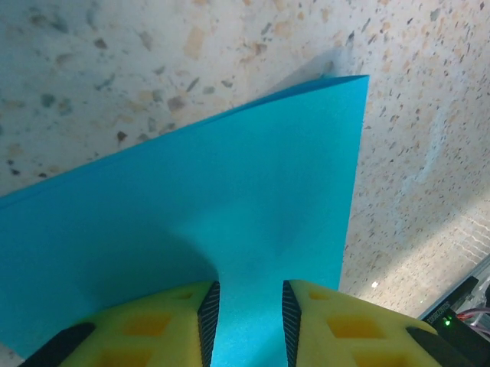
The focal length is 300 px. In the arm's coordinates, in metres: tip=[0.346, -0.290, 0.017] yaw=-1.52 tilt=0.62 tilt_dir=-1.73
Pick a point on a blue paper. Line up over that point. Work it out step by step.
Blue paper: at (237, 198)
Spot straight below the gripper: (241, 282)
Gap right in the image ≈ 0.000 m
Gap up in the image ≈ 0.034 m
Image right, in the arm's axes = (cos(yaw), sin(yaw)) = (cos(-1.52), sin(-1.52)) = (0.051, -0.999)
Image up, in the arm's axes = (-sin(yaw), cos(yaw)) = (0.999, 0.051)
Move = gap right · image right + gap up · image up = 0.000 · (0.051, -0.999) + 0.034 · (0.999, 0.051) = (0.034, 0.002) m
Goal = tip + move = (0.346, -0.290) + (0.034, 0.002) = (0.380, -0.288) m
Distance to move = √(0.034² + 0.002²) = 0.034 m
Lined up before the move (within 0.02 m)? 0.034 ≥ 0.02, so no
